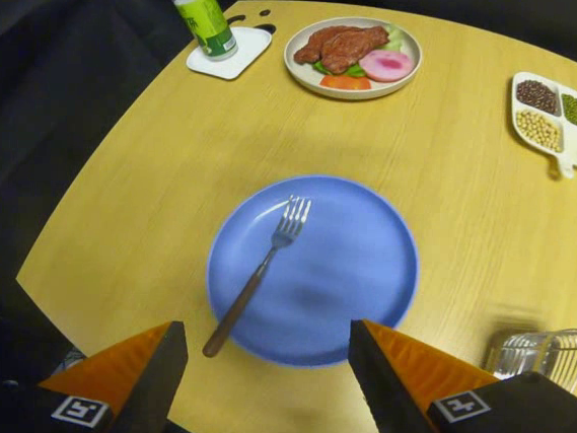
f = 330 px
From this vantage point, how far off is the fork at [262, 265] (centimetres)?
31.9 cm.

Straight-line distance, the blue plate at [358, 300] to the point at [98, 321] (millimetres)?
303 mm.

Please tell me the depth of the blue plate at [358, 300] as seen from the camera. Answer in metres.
0.293 m.

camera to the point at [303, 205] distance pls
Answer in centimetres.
34.3 cm.

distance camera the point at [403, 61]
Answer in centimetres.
41.0 cm.

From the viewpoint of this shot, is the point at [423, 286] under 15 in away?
Yes.

